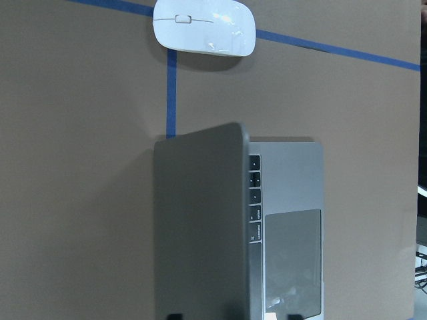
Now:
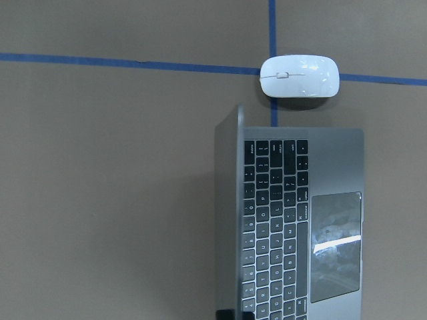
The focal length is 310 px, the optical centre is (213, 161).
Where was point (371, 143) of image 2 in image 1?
[287, 118]
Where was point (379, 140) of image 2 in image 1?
[297, 115]
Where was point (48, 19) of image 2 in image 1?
out of view
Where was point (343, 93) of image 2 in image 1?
[257, 53]
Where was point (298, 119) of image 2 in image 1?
[204, 82]
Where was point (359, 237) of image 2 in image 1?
moved
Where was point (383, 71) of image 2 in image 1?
[304, 33]
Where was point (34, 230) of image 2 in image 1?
out of view
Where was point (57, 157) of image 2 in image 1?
out of view
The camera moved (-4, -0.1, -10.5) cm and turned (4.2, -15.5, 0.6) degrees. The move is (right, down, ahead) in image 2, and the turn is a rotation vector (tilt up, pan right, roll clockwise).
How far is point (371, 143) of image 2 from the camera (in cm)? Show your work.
Same point in image 1: (287, 118)
Lens distortion: small
With the camera's turn undone = (287, 118) rotated by (-4.2, 15.5, -0.6) degrees = (383, 136)
Shift in x = 383 - 371 = 12 px
Pixels from centre = 383 - 213 = 170 px
Depth = (focal length × move right - pixels from centre × move ahead) / shift = (310 × (-4) - 170 × (-10.5)) / 12 = (-1240 - (-1785)) / 12 = 545 / 12 = 45.4 cm
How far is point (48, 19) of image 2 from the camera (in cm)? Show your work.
Same point in image 1: out of view, so can't triangulate
Depth by eye ≈ 39.1 cm
